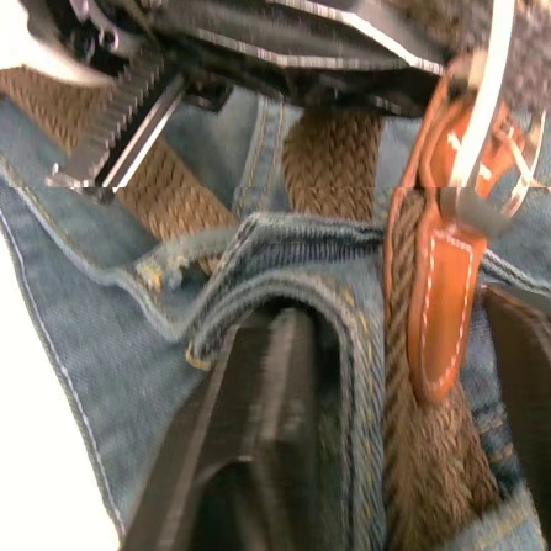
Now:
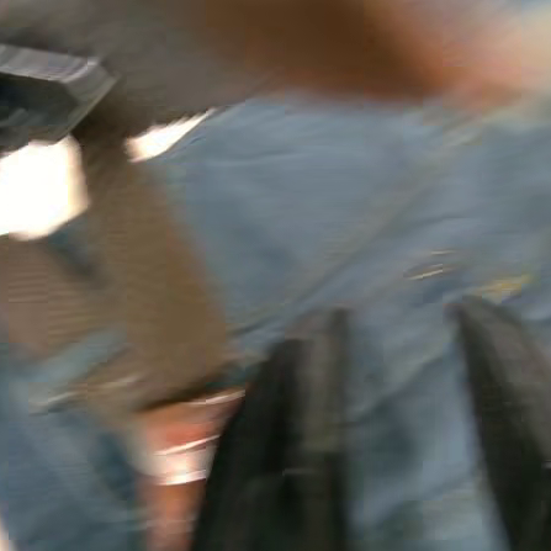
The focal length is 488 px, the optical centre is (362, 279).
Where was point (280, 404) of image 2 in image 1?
on the gripper
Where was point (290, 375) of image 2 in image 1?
on the gripper
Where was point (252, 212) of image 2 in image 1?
hidden
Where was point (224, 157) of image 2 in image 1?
hidden
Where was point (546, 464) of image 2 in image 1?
on the gripper
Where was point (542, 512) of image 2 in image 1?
on the gripper
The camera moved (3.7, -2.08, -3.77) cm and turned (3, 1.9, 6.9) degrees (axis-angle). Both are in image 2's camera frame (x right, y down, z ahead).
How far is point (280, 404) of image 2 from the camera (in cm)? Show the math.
Match in image 1: it moves with the camera, so can't triangulate
Depth ≈ 6.7 cm
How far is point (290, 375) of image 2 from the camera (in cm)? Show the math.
Match in image 1: it moves with the camera, so can't triangulate
Depth ≈ 7.2 cm
